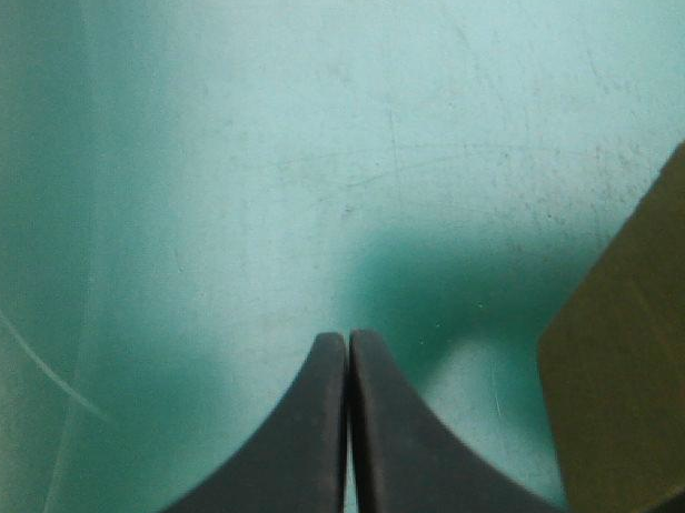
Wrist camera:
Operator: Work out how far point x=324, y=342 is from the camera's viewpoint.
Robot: 111 mm
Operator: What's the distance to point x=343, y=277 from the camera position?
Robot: 294 mm
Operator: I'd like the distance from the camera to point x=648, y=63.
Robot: 393 mm
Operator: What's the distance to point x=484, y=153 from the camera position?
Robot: 336 mm
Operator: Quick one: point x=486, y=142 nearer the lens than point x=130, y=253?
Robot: nope
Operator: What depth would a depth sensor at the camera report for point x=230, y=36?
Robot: 297 mm
